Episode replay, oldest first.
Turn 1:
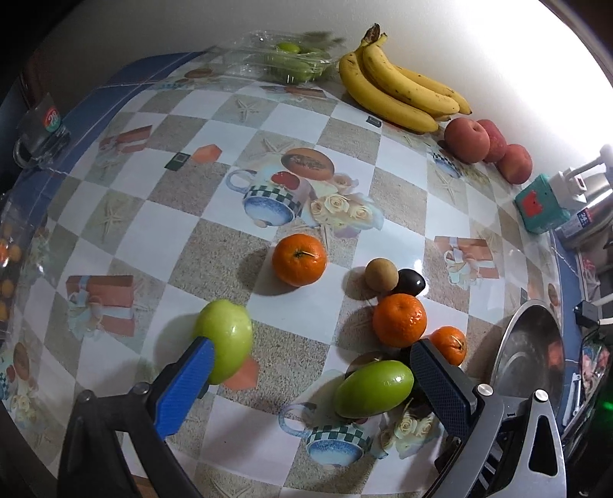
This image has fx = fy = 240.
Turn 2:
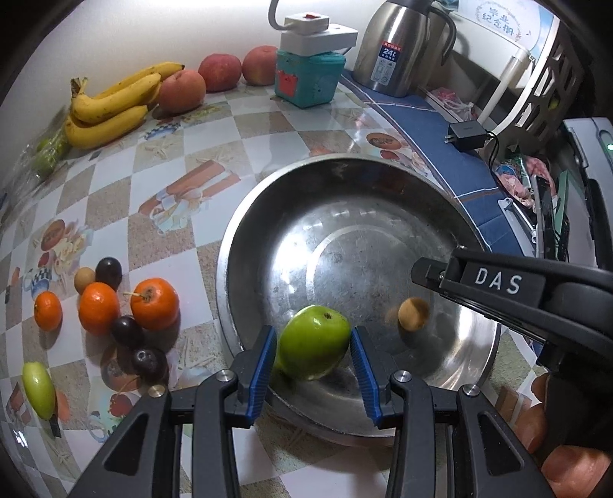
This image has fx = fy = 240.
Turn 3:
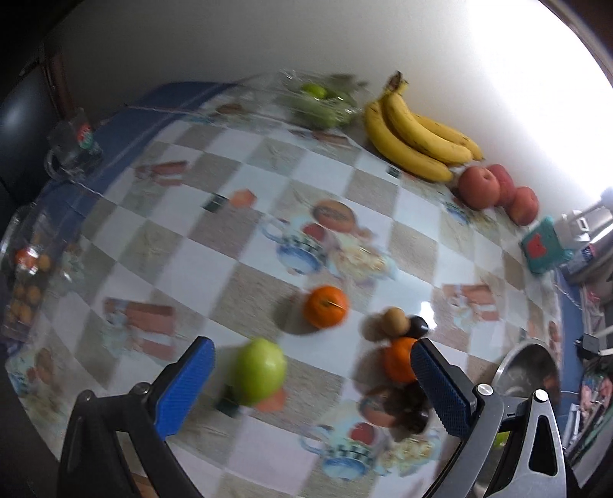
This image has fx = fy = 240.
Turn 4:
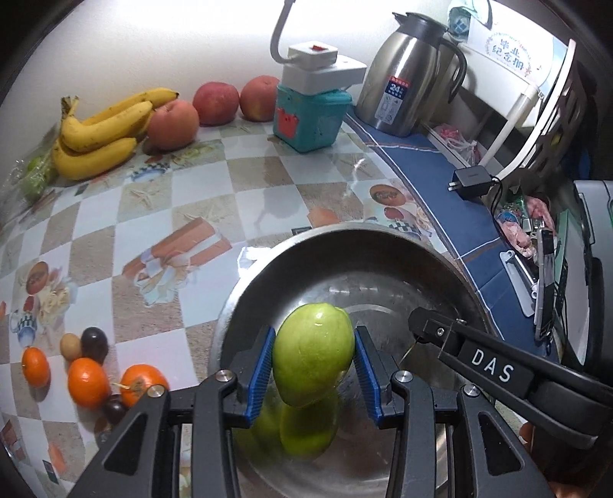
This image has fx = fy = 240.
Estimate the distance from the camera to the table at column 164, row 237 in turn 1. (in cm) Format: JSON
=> {"value_cm": 16.9}
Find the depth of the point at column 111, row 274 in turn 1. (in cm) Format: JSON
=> {"value_cm": 14.9}
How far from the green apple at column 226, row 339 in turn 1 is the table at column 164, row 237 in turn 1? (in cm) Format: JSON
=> {"value_cm": 10.9}
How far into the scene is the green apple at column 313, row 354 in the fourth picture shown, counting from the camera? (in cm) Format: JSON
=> {"value_cm": 9.6}
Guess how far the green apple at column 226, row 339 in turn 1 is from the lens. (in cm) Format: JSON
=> {"value_cm": 12.3}
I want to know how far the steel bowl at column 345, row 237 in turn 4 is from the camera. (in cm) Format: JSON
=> {"value_cm": 19.1}
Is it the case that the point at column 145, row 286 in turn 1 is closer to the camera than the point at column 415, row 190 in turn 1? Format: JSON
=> {"value": true}
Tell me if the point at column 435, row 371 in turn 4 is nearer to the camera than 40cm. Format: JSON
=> {"value": true}
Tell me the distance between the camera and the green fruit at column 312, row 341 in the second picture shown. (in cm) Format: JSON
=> {"value_cm": 10.9}
